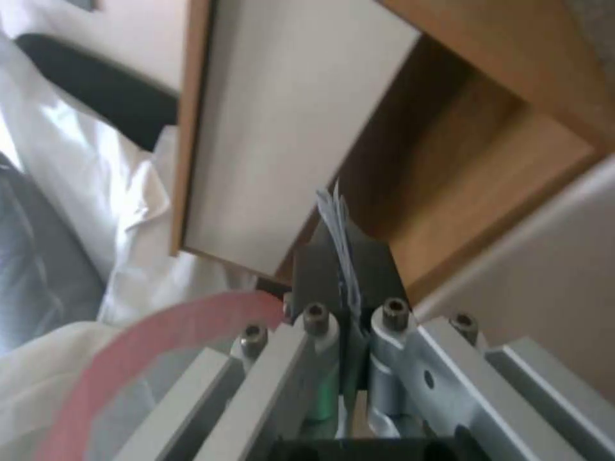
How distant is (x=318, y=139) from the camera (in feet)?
1.042

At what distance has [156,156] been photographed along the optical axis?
61.4cm

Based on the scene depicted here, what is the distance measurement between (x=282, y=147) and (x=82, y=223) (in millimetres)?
517

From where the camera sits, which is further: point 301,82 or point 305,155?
point 305,155

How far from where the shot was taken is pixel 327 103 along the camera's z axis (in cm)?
28.8

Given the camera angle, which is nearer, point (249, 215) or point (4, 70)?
point (249, 215)

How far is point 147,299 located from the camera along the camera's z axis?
518 mm

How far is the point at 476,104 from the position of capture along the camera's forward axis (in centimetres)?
47.3

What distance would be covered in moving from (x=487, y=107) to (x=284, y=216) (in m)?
0.323

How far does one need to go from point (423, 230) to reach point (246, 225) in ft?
0.985

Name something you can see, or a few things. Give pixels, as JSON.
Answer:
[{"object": "bag", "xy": [160, 334]}]

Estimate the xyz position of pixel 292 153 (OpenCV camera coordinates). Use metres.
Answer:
(-0.017, -0.062, 0.332)

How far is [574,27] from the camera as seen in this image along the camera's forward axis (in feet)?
1.268

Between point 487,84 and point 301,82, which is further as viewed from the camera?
point 487,84

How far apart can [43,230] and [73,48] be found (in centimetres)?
29.1

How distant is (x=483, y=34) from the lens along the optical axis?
252mm

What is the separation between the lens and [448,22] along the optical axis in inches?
9.26

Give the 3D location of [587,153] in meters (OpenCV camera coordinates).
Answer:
(0.284, -0.059, 0.312)
